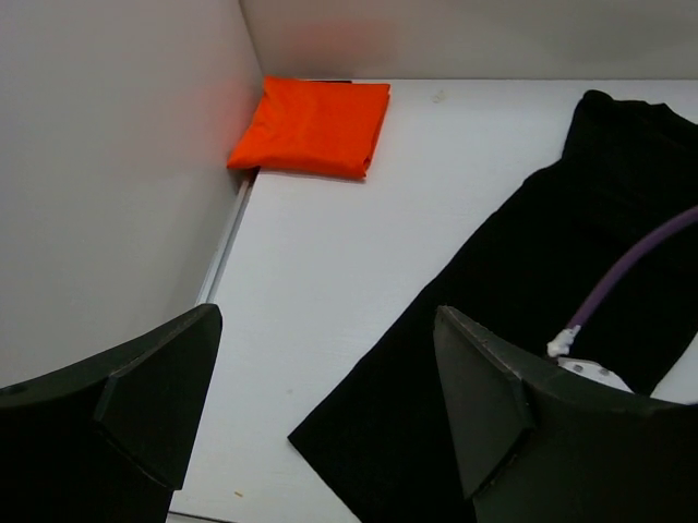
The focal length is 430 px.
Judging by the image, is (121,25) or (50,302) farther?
(121,25)

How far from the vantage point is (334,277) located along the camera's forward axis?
53.3 cm

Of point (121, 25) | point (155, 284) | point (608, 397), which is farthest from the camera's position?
point (155, 284)

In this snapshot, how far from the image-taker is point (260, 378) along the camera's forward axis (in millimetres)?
473

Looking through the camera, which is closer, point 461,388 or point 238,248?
point 461,388

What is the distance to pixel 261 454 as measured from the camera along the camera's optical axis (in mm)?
428

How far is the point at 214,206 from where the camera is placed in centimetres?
62.6

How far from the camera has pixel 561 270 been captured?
498 mm

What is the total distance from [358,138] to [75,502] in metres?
0.598

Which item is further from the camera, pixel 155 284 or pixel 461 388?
pixel 155 284

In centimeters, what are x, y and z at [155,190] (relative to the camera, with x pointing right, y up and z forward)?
(-22.0, 9.0, 50.6)

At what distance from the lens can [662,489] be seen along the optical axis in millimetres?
47

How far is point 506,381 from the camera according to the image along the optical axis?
0.083 m

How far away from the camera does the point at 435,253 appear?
1.756 ft

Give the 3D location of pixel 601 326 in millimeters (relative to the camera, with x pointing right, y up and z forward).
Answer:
(279, -65, 453)

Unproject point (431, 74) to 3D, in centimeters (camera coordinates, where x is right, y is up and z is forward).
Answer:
(15.5, 32.7, 72.8)

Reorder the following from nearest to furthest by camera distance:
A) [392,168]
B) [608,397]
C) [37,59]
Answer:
1. [608,397]
2. [37,59]
3. [392,168]

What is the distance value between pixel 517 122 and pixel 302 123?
0.327 m

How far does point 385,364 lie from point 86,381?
40.5 cm

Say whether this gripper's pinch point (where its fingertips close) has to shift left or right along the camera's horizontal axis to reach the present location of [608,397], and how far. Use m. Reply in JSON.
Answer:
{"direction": "right", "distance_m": 0.049}

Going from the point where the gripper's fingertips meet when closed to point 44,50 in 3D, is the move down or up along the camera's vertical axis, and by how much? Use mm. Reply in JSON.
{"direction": "up", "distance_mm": 199}

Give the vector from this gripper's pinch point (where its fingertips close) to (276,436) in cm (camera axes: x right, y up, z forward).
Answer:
(-6.0, -15.8, 28.7)

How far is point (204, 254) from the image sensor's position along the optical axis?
1.979 ft

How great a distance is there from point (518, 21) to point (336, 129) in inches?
12.49

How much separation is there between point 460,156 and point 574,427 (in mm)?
608

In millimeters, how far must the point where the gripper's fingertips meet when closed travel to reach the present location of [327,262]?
398

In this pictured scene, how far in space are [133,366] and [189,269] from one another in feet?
1.667
